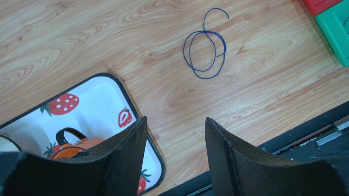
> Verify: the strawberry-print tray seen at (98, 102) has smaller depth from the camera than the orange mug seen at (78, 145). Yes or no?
no
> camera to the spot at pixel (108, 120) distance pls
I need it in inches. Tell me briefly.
The estimated depth of the spot at pixel (108, 120) from the camera is 14.9 inches.
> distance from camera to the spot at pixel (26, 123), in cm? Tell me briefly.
Looking through the camera, the spot at pixel (26, 123) is about 37.6 centimeters away.
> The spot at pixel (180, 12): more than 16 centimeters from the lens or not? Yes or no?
yes
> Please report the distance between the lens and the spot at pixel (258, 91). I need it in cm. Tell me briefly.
Relative to the camera, the spot at pixel (258, 91) sits at a depth of 38.3 centimeters.
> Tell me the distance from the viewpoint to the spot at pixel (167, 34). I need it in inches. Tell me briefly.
Measured from the camera, the spot at pixel (167, 34) is 15.0 inches away.
